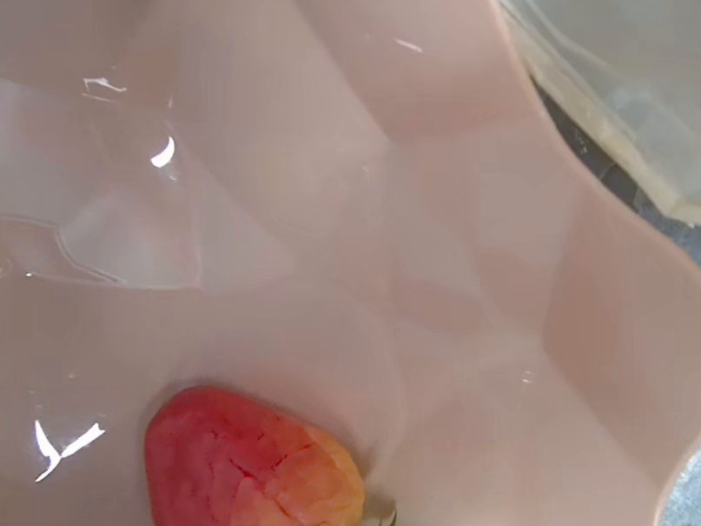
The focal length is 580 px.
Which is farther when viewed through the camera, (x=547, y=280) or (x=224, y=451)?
(x=224, y=451)

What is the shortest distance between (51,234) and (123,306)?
0.096 feet

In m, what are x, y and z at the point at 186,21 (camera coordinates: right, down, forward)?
(-0.038, -0.055, 0.163)

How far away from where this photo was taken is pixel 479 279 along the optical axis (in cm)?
16.6

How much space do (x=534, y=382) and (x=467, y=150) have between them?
0.063 meters

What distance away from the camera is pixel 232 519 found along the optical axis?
6.55 inches

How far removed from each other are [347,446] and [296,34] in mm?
119

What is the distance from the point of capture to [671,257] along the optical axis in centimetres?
11.1

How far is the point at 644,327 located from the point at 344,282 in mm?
99

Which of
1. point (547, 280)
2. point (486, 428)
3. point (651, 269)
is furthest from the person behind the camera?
point (486, 428)

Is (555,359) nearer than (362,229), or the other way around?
(555,359)

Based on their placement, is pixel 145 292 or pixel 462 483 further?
pixel 145 292

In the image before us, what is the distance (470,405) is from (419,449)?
0.082 feet

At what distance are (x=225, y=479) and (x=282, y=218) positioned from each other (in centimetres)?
7.7

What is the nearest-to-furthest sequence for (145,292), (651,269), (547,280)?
1. (651,269)
2. (547,280)
3. (145,292)

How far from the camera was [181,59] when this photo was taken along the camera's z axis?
0.565 feet

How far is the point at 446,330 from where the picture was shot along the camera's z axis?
0.585 feet

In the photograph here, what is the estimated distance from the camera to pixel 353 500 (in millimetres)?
176

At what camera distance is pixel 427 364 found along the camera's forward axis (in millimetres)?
184

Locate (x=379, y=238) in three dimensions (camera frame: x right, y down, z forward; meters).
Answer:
(0.010, -0.006, 0.184)

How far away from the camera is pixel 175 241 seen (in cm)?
20.9

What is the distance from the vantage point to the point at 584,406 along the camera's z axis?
143 millimetres

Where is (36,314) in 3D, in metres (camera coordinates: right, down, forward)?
(-0.097, 0.017, 0.209)
